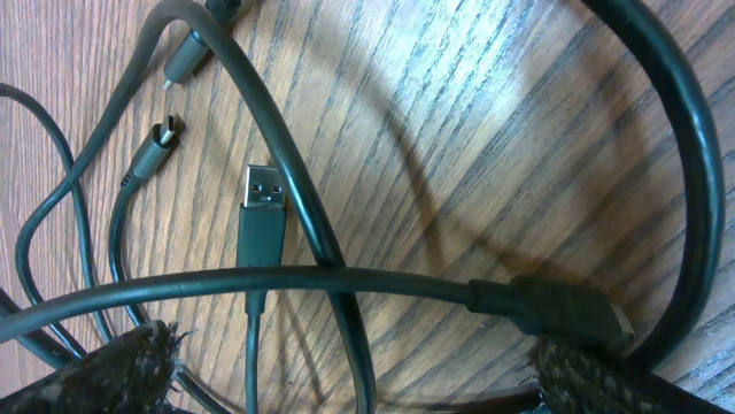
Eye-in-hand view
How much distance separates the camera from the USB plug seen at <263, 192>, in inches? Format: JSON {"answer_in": 4.6}
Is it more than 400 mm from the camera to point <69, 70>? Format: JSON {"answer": false}
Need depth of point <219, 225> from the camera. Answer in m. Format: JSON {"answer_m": 0.143}
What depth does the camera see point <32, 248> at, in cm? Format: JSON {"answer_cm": 22.9}
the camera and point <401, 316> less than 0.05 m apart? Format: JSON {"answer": false}
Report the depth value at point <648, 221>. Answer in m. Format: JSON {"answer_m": 0.079}
